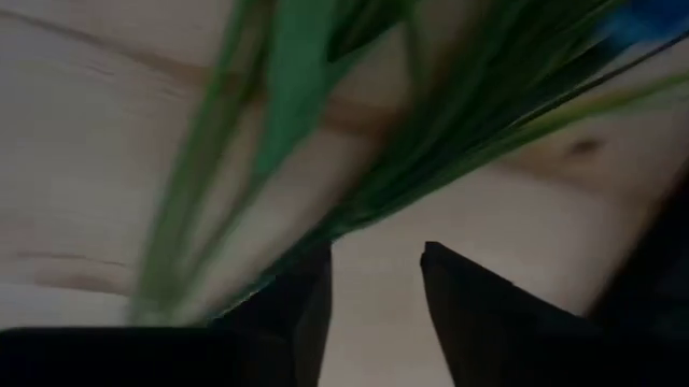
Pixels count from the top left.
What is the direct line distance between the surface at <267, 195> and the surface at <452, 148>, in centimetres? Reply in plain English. The estimated distance from the surface at <452, 148> to the surface at <267, 195> is 7.1cm.
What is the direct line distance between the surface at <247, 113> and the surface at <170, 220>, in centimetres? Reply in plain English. The estimated distance from the surface at <170, 220> to the surface at <247, 113> is 4.9cm.
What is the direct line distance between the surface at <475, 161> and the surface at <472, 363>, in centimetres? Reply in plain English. The estimated distance from the surface at <472, 363> to the surface at <475, 161> is 8.5cm.
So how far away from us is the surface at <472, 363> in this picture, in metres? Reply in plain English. Looking through the camera, the surface at <472, 363> is about 0.073m away.
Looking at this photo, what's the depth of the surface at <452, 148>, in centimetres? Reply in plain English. The camera sees the surface at <452, 148> at a depth of 13.2cm.
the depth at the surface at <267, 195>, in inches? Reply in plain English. The distance from the camera to the surface at <267, 195> is 5.1in.
